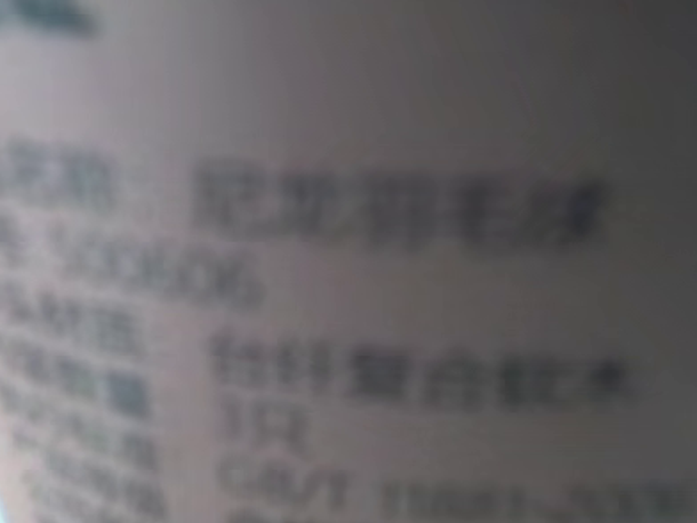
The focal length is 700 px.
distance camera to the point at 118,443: 2.1 inches
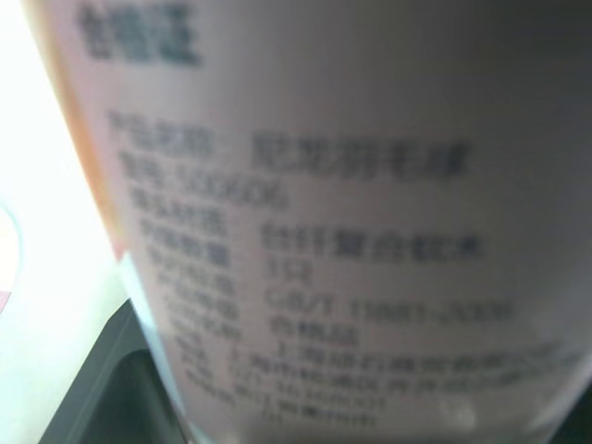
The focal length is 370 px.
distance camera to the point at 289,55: 1.2 inches
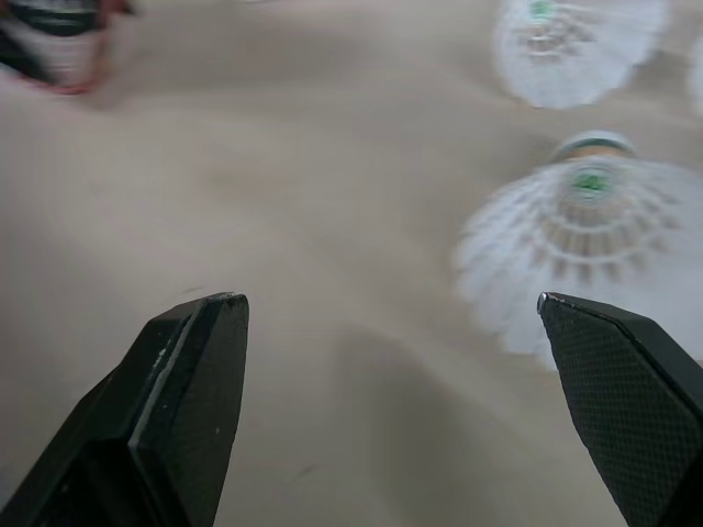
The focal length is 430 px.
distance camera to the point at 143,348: 2.6 inches
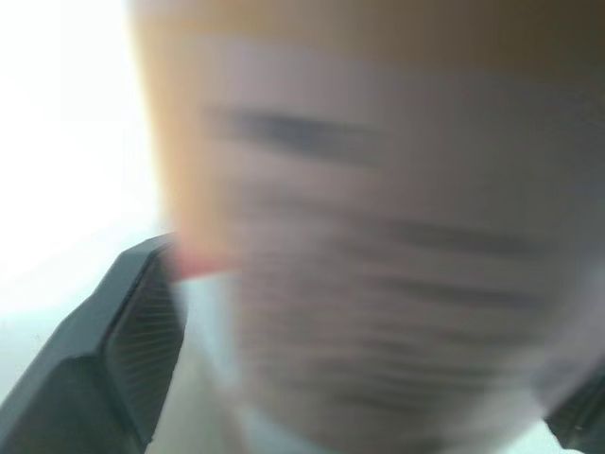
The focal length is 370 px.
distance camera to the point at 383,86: 4.4 inches
